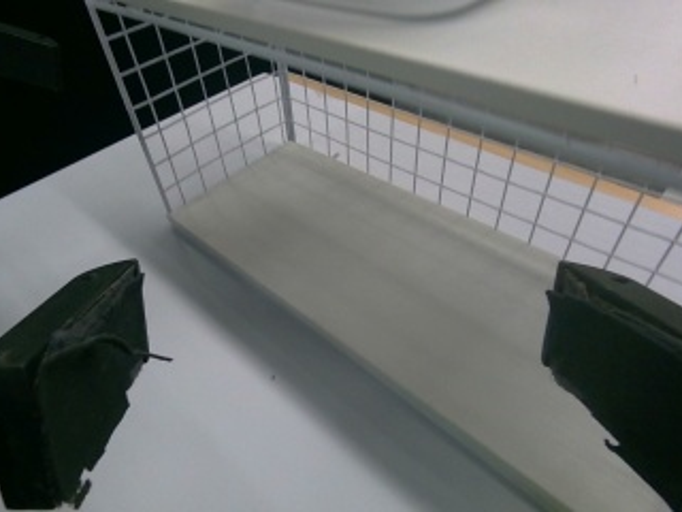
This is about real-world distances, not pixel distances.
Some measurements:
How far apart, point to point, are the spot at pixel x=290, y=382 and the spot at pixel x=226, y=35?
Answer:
The real-world distance between the spot at pixel x=290, y=382 and the spot at pixel x=226, y=35 is approximately 20.3 centimeters.
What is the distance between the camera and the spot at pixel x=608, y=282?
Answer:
The distance from the camera to the spot at pixel x=608, y=282 is 8.2 centimeters.
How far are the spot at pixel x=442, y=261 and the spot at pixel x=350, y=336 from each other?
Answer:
distance from the spot at pixel x=442, y=261 to the spot at pixel x=350, y=336 is roughly 9.2 centimeters
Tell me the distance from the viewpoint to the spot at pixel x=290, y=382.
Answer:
The camera sees the spot at pixel x=290, y=382 at a depth of 29.4 centimeters.
